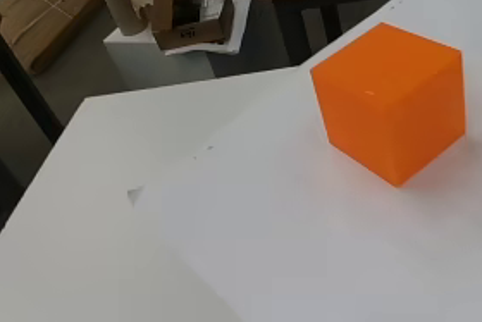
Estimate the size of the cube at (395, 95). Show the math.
Actual size ≈ 7.9 cm
Edges: (334, 145), (454, 48)
Apparent size = √((454 - 334)² + (145 - 48)²) = 154 px
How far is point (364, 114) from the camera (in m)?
0.234
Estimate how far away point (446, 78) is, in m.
0.234
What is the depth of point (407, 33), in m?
0.257
